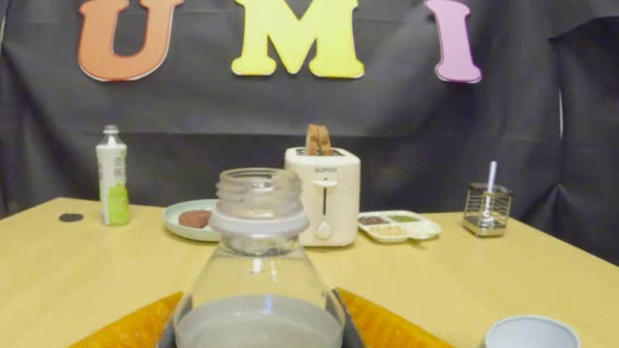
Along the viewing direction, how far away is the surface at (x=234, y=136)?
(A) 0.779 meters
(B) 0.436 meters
A
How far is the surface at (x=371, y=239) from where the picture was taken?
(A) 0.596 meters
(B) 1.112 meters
A
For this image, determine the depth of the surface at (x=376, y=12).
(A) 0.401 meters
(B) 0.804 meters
B
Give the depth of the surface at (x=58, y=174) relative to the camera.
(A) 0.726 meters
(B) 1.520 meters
A
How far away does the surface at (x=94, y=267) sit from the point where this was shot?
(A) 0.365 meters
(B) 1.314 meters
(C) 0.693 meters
A
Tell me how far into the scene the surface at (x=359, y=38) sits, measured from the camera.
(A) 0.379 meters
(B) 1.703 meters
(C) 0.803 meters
C
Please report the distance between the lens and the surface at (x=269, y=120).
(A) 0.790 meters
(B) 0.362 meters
A
